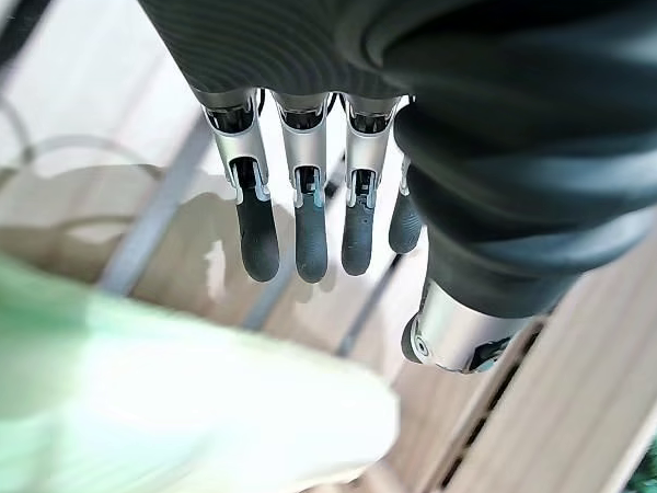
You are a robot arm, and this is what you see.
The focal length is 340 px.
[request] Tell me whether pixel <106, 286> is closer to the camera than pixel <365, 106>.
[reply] no
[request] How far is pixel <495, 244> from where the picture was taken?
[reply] About 0.068 m from the camera.
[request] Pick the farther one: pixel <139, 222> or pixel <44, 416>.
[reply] Pixel <139, 222> is further.
